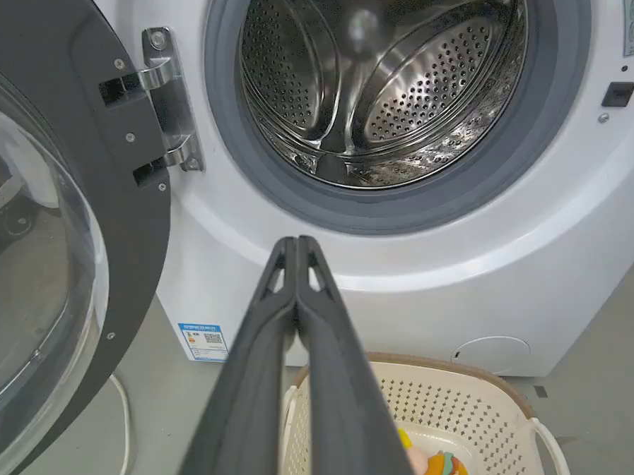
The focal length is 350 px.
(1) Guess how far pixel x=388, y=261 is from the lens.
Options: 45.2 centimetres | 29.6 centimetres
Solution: 45.2 centimetres
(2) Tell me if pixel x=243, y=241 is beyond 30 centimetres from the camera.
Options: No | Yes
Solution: Yes
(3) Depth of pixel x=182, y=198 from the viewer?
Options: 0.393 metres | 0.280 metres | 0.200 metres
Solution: 0.393 metres
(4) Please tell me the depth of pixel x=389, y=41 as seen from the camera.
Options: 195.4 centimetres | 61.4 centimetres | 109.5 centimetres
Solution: 61.4 centimetres
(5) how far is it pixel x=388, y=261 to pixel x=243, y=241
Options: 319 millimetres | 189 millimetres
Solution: 189 millimetres
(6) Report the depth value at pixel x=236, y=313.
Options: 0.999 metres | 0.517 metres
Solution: 0.517 metres
